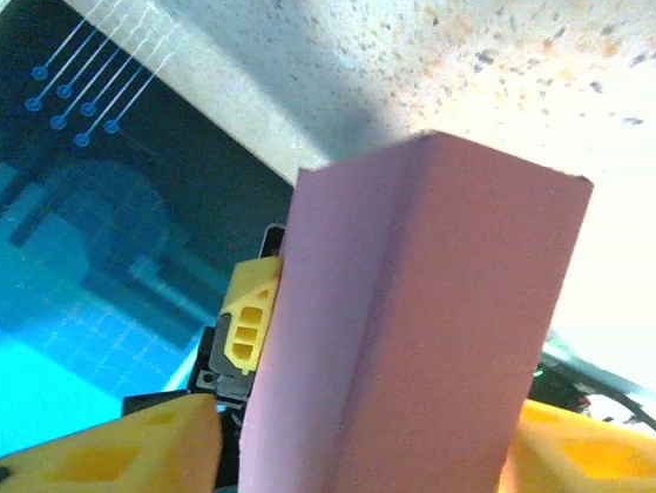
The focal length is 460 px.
Q1. Check: the point at 594,143 nearer than 10 inches to camera? Answer yes or no.
A1. Yes

Q2. At what distance from the camera does the point at 342,373 appear (inches)?
A2. Roughly 2.9 inches

Q3. What is the depth value of the point at 464,109 (inches)?
A3. Roughly 5.9 inches

Q4. For my depth test, please say which of the point at 55,200 and the point at 215,102 is the farther object.
A4. The point at 55,200

Q5. depth check: the point at 401,186 vs the point at 593,274, which is farther
A5. The point at 593,274

Q6. How far apart, point to point, are the point at 593,274 and the point at 215,102 (inches)?
A6. Roughly 15.5 inches

